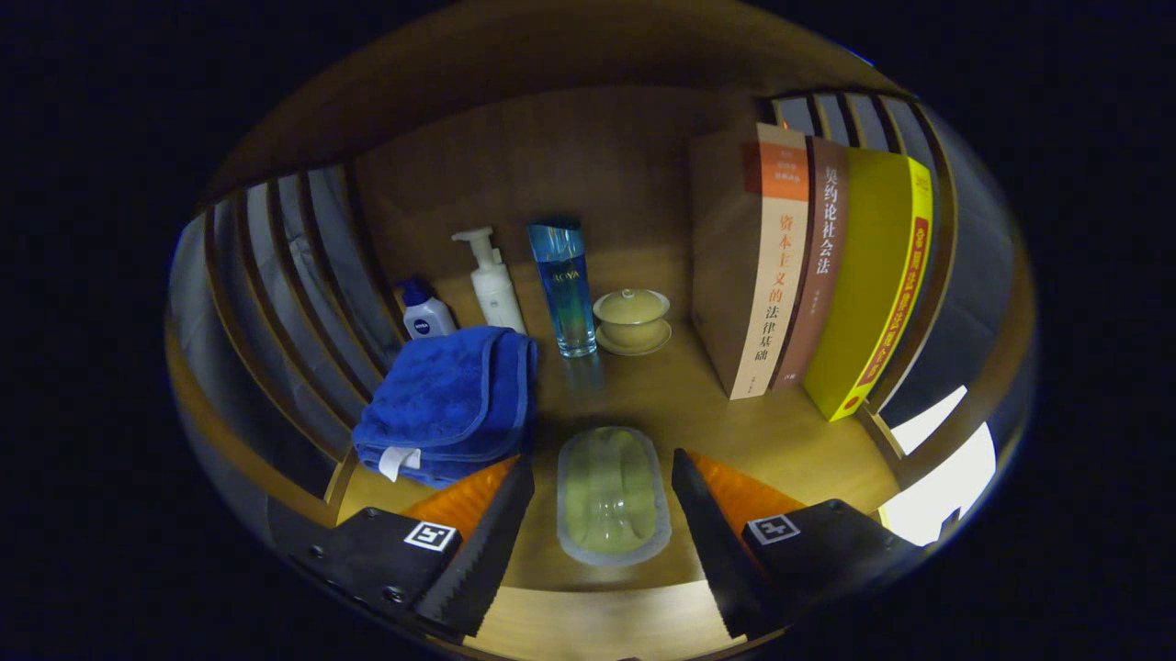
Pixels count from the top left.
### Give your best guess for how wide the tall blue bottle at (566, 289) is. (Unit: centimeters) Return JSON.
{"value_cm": 4.6}

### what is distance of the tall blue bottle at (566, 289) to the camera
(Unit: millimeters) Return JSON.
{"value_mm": 305}

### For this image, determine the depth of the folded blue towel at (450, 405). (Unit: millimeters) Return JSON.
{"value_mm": 217}

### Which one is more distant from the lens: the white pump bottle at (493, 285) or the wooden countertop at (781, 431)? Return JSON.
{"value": "white pump bottle"}

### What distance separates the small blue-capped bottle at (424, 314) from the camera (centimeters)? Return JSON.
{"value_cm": 33.0}

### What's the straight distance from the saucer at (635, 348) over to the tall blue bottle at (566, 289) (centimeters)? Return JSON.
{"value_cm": 10.8}

